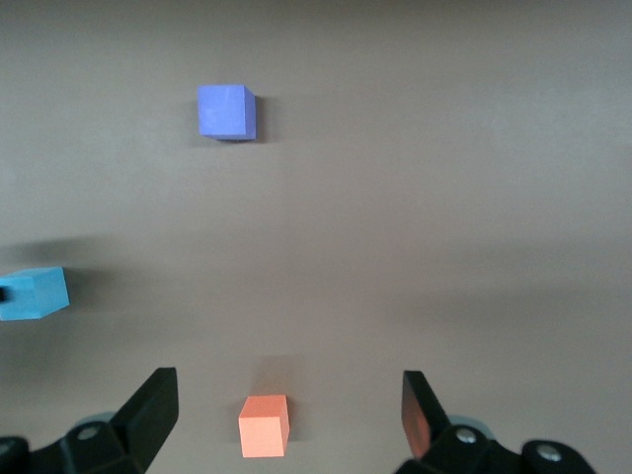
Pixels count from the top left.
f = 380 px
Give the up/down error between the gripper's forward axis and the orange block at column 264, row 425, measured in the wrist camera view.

24.7 cm down

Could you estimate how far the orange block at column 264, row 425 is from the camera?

around 54.0 cm

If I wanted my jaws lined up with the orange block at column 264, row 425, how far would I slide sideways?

6.3 cm left

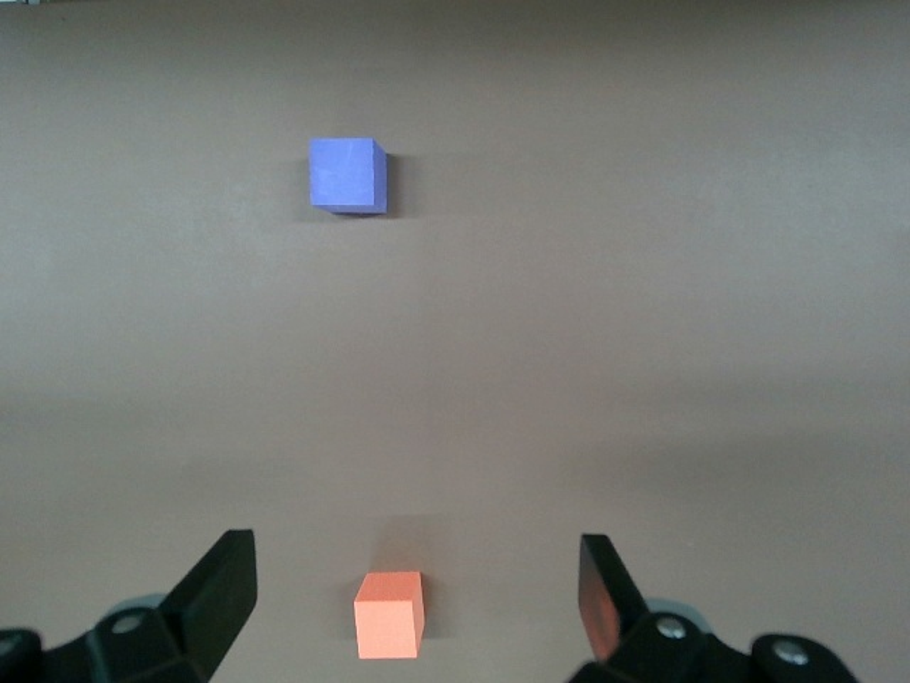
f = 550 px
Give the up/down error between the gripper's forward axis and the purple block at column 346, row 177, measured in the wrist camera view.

17.1 cm up

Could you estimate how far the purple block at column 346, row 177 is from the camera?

around 49.8 cm

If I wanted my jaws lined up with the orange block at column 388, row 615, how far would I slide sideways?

5.6 cm left

